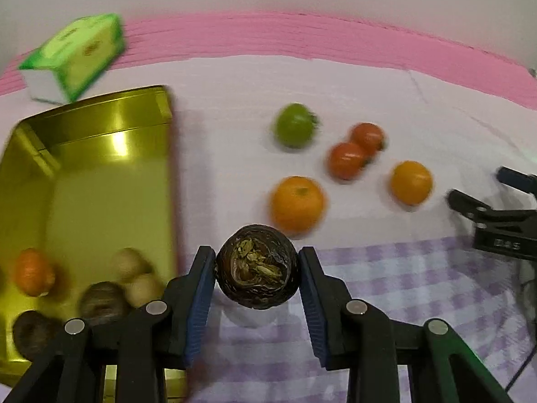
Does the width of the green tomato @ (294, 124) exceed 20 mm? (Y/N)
Y

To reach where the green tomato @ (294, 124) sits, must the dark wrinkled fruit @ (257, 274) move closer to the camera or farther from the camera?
farther

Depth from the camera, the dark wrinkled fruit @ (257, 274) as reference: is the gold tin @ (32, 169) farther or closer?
farther

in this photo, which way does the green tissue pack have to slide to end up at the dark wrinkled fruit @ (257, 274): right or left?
right

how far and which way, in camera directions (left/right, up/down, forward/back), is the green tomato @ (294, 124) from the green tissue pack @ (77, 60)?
252 mm right, then 100 mm down, then 34 mm back

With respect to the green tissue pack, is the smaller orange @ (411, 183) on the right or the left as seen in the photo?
right

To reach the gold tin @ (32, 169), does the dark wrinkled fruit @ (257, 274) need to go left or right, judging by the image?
left

